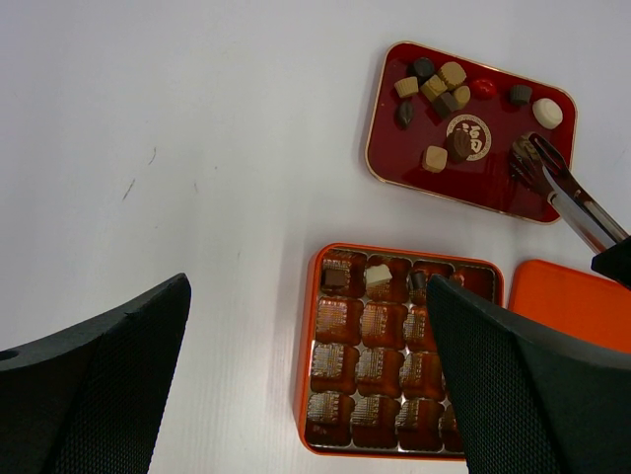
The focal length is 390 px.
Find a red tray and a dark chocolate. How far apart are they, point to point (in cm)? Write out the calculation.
Red tray: pixel (394, 153), depth ≈ 42.4 cm
Dark chocolate: pixel (525, 147), depth ≈ 42.2 cm
Offset across the image ≈ 14.3 cm
Depth offset = 42.4 - 42.2 = 0.2 cm
Straight-line distance = sqrt(offset across the image^2 + depth offset^2) = sqrt(14.3^2 + 0.2^2) = 14.3 cm
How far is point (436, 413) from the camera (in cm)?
37.9
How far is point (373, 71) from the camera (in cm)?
43.3
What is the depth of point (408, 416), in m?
0.376
